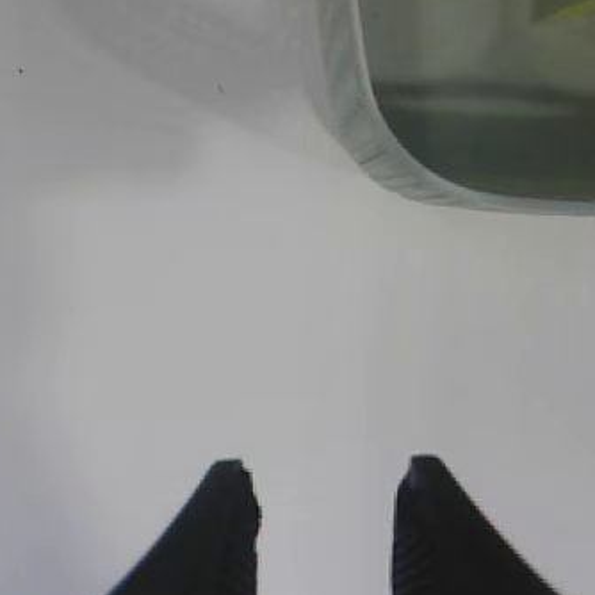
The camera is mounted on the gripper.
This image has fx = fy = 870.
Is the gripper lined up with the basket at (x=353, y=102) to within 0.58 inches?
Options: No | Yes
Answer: No
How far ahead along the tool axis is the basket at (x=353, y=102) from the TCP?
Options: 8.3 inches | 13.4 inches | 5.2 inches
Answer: 5.2 inches
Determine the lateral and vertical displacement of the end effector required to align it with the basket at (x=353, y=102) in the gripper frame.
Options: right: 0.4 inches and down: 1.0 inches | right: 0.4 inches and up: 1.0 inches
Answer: right: 0.4 inches and up: 1.0 inches
